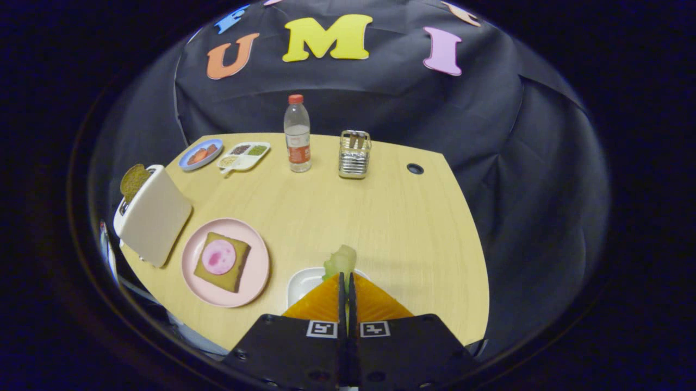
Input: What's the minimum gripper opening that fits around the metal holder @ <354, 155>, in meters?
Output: 0.073 m.
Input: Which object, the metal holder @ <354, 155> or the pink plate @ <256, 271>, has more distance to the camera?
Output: The metal holder.
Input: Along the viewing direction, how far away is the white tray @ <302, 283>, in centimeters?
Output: 24.6 cm.
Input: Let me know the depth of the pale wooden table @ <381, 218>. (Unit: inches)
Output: 14.5 in.
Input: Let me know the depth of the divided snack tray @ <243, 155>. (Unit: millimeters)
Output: 473 mm.
